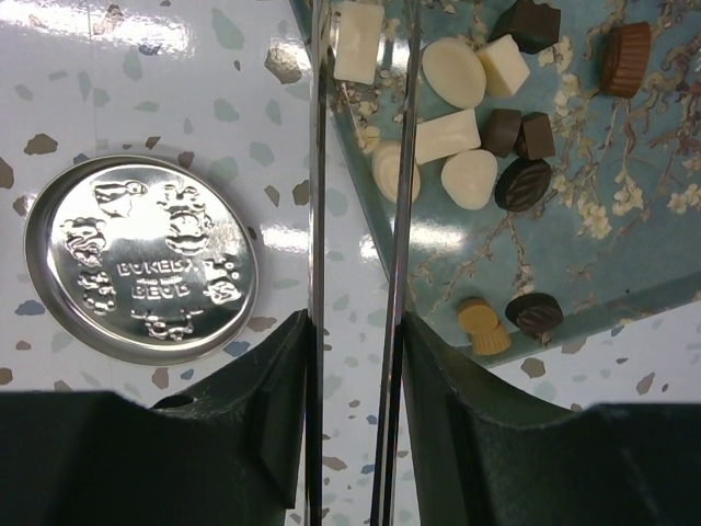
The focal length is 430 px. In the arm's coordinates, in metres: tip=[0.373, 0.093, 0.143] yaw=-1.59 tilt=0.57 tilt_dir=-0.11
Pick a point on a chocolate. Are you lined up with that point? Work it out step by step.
Chocolate: at (627, 54)
Spot straight below the gripper: (345, 234)
Error right in the image ≈ 0.144 m
Error up in the image ≈ 0.100 m
Image right, in the arm's axes = (cos(yaw), sin(yaw)) = (cos(-1.59), sin(-1.59)) = (-0.019, -1.000)
Image up, in the arm's axes = (-sin(yaw), cos(yaw)) = (1.000, -0.019)
Move = error right × image right + error up × image up = 0.144 × (-0.019, -1.000) + 0.100 × (1.000, -0.019) = (0.097, -0.146) m
Goal = tip + move = (0.373, 0.093) + (0.097, -0.146) = (0.470, -0.053) m
Length of the move = √(0.097² + (-0.146)²) = 0.175 m
Lined up (within 0.02 m)? 0.175 ≥ 0.02, so no
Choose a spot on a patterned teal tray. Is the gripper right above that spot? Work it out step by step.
Patterned teal tray: at (609, 243)
Spot straight below the gripper: (345, 234)
Error right in the image ≈ 0.173 m
Error up in the image ≈ -0.008 m
Image right, in the arm's axes = (cos(yaw), sin(yaw)) = (cos(-1.59), sin(-1.59)) = (-0.019, -1.000)
Image up, in the arm's axes = (-sin(yaw), cos(yaw)) = (1.000, -0.019)
Move = error right × image right + error up × image up = 0.173 × (-0.019, -1.000) + (-0.008) × (1.000, -0.019) = (-0.011, -0.173) m
Goal = tip + move = (0.373, 0.093) + (-0.011, -0.173) = (0.362, -0.080) m
Length of the move = √((-0.011)² + (-0.173)²) = 0.173 m
Lined up (within 0.02 m)? 0.173 ≥ 0.02, so no
